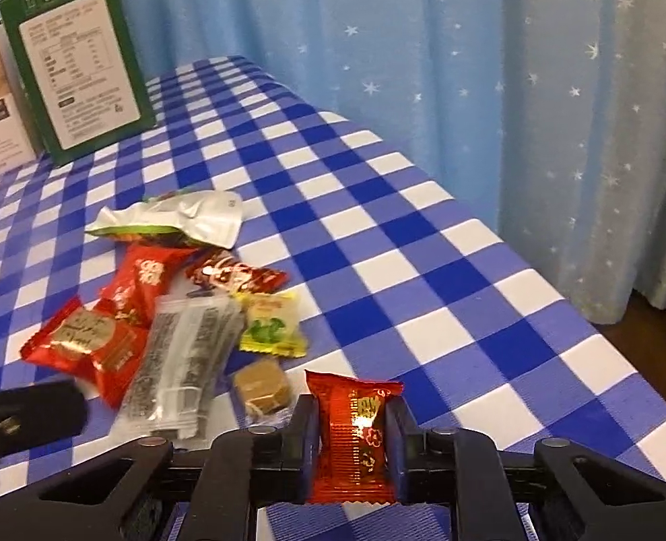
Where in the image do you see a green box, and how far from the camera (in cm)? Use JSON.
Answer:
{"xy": [79, 56], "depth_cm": 44.5}

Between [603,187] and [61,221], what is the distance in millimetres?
985

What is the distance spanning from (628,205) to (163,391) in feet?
3.459

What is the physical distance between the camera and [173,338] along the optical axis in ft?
0.759

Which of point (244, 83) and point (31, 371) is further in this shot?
point (244, 83)

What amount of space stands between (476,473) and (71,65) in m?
0.537

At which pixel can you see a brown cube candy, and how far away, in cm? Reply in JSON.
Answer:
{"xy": [260, 384], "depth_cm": 21.6}

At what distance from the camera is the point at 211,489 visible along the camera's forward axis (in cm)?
7.2

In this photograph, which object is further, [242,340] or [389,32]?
[389,32]

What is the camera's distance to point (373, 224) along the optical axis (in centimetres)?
31.5

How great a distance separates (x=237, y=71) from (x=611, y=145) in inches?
28.60

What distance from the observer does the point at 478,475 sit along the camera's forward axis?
7.6cm

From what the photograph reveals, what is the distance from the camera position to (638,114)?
829mm

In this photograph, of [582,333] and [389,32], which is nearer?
[582,333]

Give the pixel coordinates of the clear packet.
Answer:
(184, 366)

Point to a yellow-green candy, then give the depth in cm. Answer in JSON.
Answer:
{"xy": [271, 331], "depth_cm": 23.6}

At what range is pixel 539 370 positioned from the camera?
8.20 inches

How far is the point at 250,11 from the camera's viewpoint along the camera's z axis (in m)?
0.764

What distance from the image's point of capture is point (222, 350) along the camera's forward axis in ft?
0.768

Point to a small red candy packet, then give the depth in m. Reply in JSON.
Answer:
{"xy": [355, 441], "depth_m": 0.129}

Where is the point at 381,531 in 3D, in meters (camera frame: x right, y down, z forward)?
(0.017, 0.095, 0.165)

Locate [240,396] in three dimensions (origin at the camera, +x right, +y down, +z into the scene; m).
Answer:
(-0.042, 0.056, 0.217)
